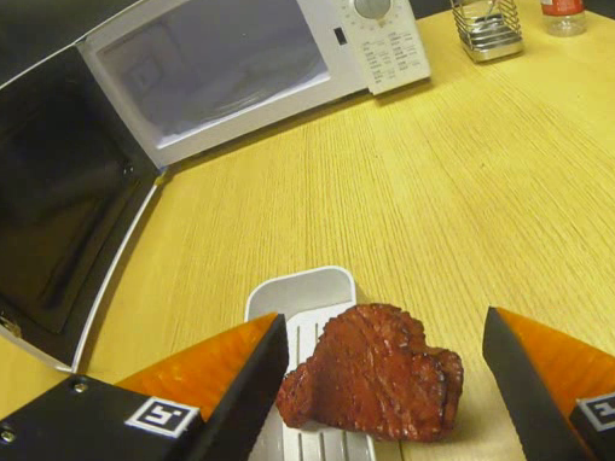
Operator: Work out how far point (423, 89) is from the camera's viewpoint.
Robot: 40.3cm
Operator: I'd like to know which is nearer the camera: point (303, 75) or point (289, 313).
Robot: point (289, 313)
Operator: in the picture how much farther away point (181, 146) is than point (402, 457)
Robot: 31.7cm
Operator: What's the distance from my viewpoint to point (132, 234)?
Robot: 43.4cm
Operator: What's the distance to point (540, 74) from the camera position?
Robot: 32.7cm
